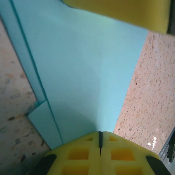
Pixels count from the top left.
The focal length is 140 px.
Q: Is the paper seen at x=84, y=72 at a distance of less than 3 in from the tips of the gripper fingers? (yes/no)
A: Yes
